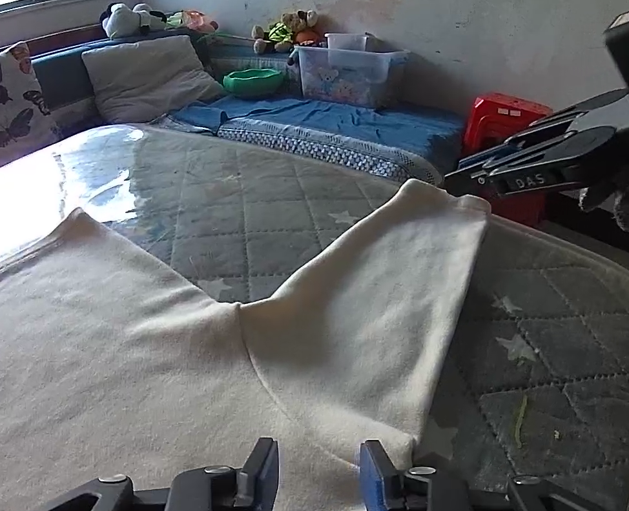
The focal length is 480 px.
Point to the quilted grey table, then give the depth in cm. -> column 562, row 306, 28.0 cm
